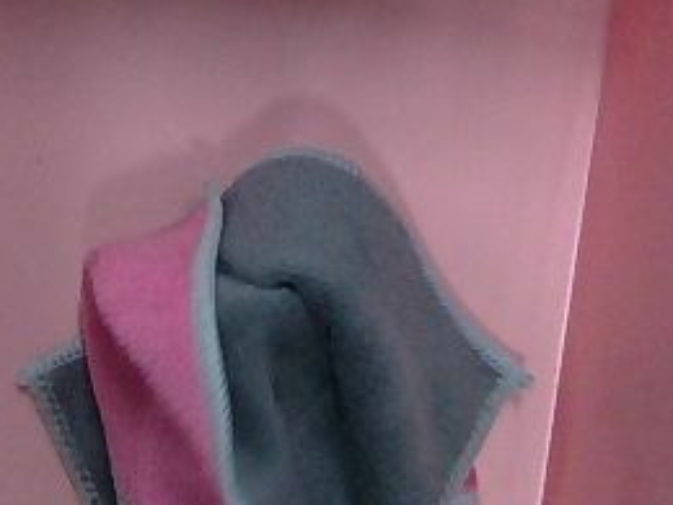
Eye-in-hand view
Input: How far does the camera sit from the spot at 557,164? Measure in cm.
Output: Looks like 38.2 centimetres.
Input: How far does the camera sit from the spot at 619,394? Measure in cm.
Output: Roughly 34.7 centimetres.
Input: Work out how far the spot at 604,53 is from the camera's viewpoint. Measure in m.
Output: That's 0.378 metres.
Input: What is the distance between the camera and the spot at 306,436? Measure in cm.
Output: I'd say 33.9 centimetres.
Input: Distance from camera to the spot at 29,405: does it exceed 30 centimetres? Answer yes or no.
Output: yes
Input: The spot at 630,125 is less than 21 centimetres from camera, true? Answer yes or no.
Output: no
